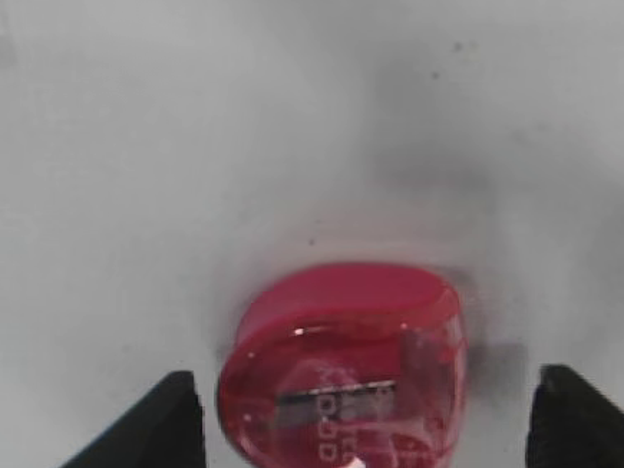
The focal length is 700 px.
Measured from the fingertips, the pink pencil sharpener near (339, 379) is 1 centimetre away.
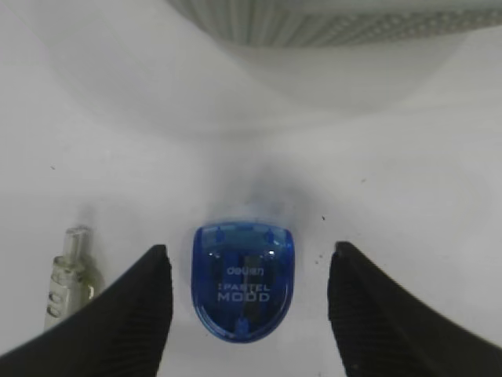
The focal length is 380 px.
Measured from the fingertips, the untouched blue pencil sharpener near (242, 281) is 2 centimetres away.
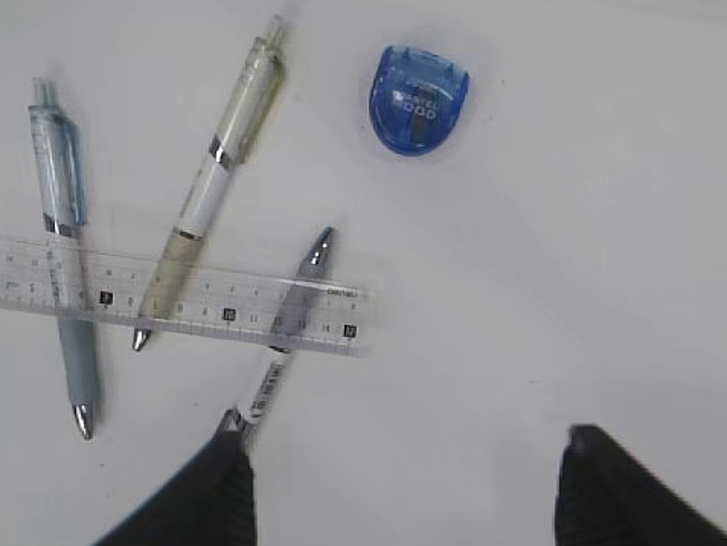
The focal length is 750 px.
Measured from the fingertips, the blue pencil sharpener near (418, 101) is 20 centimetres away.
